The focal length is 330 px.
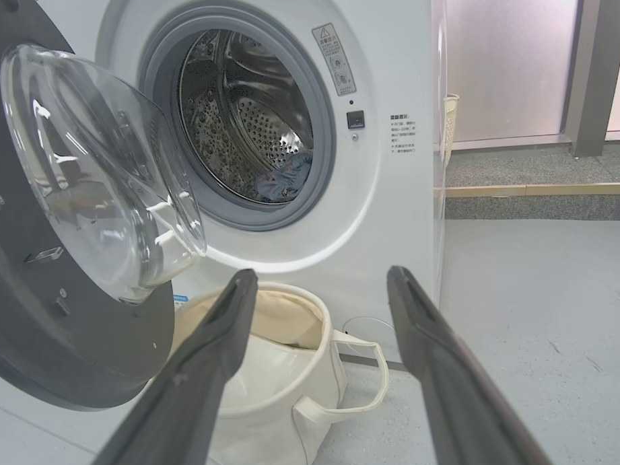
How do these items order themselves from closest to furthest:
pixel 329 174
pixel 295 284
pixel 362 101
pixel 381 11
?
1. pixel 381 11
2. pixel 362 101
3. pixel 329 174
4. pixel 295 284

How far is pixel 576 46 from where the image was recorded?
0.992m

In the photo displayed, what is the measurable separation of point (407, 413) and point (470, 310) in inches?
11.92

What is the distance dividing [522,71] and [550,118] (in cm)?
20.0

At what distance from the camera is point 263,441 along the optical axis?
16.40 inches

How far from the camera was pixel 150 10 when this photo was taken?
1.487 ft

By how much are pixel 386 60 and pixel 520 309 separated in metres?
0.635

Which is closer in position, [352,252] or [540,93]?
[352,252]

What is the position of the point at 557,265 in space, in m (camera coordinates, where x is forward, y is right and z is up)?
(0.812, 0.630, -0.085)

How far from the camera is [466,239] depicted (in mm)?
994

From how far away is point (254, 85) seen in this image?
78.4 centimetres

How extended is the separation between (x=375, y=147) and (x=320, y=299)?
29.2 cm

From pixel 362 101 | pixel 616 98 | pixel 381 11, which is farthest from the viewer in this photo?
pixel 616 98

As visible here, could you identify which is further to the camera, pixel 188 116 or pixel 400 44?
pixel 188 116

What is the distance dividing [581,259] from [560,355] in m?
0.350

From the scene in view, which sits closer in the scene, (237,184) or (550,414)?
(550,414)

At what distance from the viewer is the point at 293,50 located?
41.2 cm

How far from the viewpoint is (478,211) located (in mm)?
1062

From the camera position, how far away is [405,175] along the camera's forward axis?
428 mm

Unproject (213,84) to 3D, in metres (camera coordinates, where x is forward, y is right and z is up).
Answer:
(0.782, -0.227, 0.348)

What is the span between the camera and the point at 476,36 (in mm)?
1075

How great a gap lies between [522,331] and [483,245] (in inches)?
13.05

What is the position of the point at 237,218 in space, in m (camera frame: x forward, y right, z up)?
(0.614, -0.134, 0.025)
